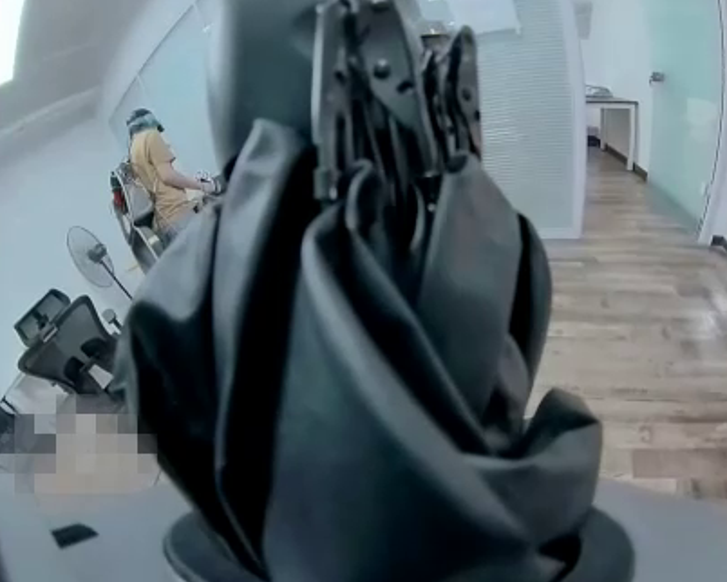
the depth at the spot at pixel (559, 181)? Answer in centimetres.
It's 136.2 centimetres away.
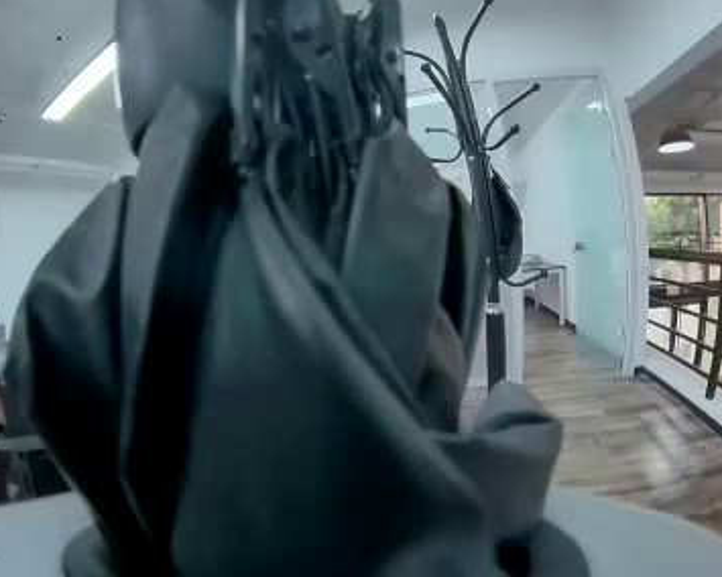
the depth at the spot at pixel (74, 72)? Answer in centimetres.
It's 143.4 centimetres away.
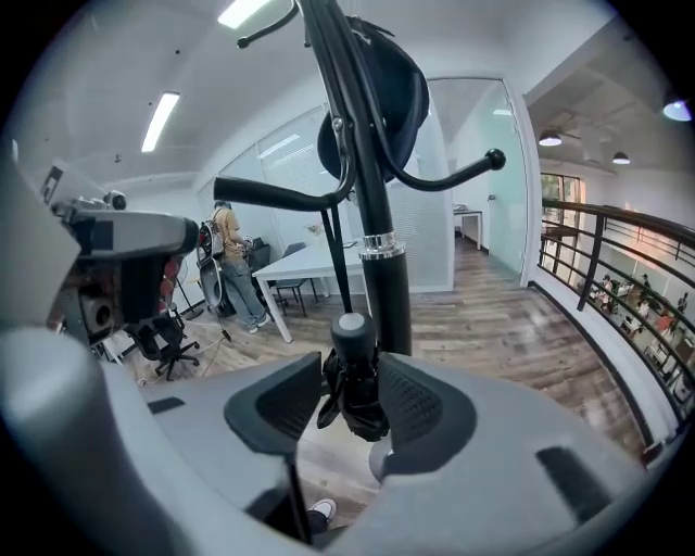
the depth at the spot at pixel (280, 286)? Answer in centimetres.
It's 183.4 centimetres away.
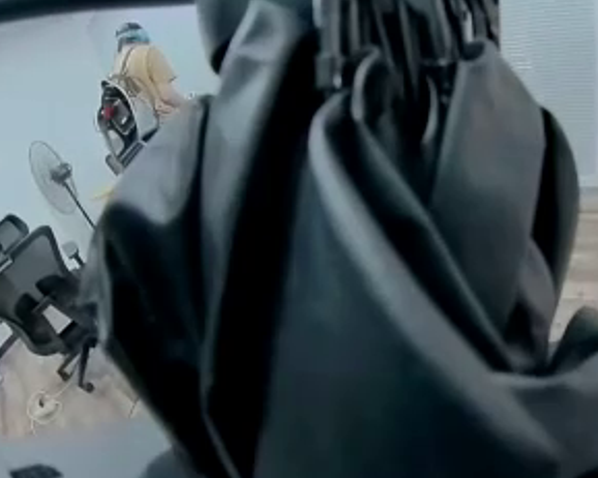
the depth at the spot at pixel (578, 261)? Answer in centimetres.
It's 95.7 centimetres away.
